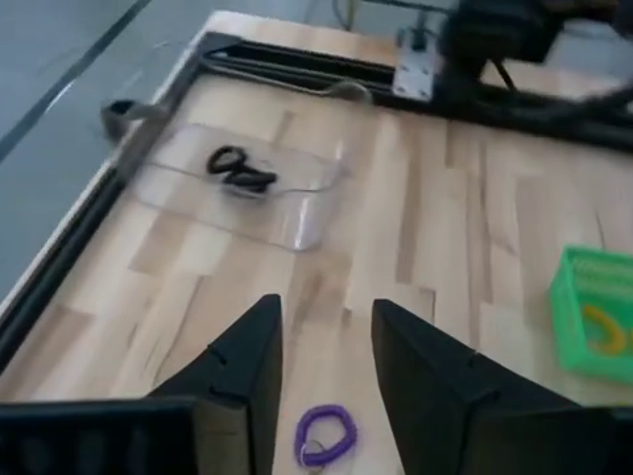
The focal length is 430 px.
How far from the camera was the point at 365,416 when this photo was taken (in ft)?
1.174

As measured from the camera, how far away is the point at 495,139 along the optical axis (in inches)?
23.14

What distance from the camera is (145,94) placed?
539mm

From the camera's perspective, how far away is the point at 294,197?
0.495 metres

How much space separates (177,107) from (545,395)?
1.914 ft

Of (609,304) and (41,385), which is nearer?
(41,385)

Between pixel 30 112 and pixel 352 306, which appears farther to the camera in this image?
pixel 30 112

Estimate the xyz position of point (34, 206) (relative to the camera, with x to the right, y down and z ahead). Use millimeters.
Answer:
(-1040, -115, 1512)

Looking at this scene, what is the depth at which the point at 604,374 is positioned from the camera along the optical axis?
365 millimetres

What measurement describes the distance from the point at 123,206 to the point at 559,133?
1.858 ft

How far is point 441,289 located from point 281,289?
6.36 inches

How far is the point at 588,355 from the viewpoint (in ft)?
1.163

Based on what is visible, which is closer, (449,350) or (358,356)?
(449,350)

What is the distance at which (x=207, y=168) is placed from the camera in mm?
500

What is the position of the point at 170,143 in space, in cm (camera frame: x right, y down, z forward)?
(-18.5, -11.9, 53.2)

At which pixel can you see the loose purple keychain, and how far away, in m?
(327,436), 0.345 m

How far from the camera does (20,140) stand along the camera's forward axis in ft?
5.603

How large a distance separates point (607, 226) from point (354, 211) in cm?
29.5
